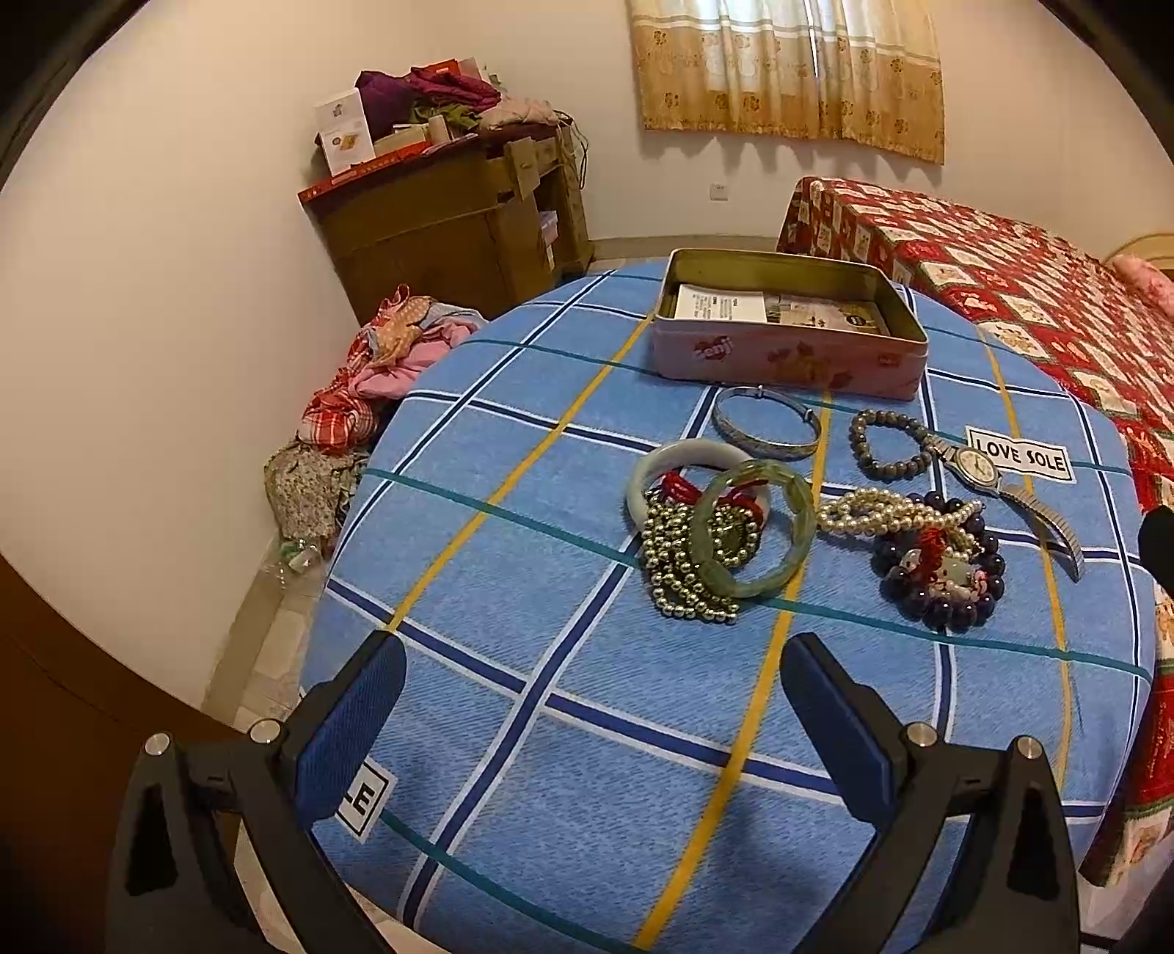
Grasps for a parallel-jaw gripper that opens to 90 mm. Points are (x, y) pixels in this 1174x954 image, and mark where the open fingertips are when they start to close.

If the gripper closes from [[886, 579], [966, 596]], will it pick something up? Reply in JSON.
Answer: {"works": false, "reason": "slips"}

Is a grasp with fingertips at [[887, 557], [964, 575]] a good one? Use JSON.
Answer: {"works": true}

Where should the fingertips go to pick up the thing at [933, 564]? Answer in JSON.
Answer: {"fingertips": [[900, 568], [950, 559]]}

